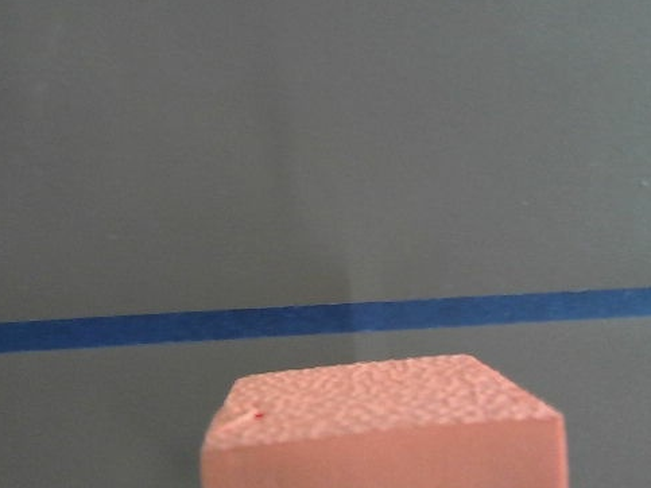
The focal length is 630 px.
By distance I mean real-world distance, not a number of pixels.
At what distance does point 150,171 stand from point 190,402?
7.6 cm

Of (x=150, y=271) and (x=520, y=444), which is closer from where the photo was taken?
(x=520, y=444)

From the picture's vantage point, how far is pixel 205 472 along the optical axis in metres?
0.104

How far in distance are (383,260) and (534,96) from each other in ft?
0.256

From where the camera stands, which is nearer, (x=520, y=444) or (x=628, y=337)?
(x=520, y=444)

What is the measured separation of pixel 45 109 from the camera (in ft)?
0.667

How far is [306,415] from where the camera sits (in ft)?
0.385

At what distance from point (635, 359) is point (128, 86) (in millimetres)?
194

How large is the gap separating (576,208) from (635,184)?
0.076 ft

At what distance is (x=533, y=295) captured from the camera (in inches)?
8.39

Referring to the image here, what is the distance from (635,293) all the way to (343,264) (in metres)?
0.102

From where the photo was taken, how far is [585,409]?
21.3 cm

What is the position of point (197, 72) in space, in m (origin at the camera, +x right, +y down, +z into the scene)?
(-0.043, -0.057, 0.207)

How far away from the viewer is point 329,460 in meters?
0.104

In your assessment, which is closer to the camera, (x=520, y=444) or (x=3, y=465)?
(x=520, y=444)

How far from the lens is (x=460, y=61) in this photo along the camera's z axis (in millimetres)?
213

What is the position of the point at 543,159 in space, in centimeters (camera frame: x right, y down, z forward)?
(7.5, -2.9, 21.5)

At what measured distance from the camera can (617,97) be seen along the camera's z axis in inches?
8.54

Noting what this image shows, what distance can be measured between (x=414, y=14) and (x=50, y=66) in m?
0.123

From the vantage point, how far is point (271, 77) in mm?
209

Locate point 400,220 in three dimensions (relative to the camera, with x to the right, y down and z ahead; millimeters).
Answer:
(25, -8, 211)
